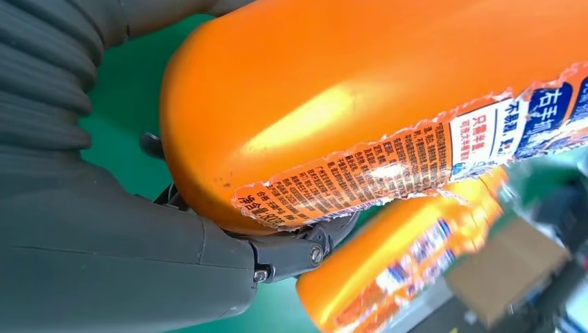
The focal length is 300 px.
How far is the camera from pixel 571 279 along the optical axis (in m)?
0.550

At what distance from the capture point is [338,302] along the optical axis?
291 millimetres

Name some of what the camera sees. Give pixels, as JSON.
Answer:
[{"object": "torn printed label", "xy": [388, 166]}]

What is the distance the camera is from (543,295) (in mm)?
569

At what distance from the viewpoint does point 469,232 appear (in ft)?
1.123

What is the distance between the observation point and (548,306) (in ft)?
1.849

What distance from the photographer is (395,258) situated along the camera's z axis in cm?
30.9

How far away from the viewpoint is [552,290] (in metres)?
0.563

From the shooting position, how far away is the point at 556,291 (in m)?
0.558
